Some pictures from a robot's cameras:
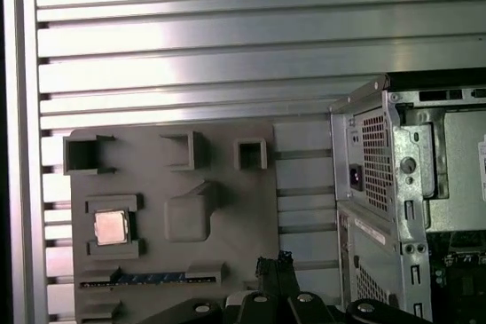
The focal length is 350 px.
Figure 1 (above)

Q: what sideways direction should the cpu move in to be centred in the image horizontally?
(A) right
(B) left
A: A
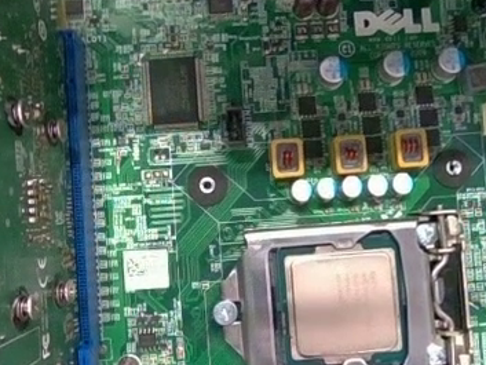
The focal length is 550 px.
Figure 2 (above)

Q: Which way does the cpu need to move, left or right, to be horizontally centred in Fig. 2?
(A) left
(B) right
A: A
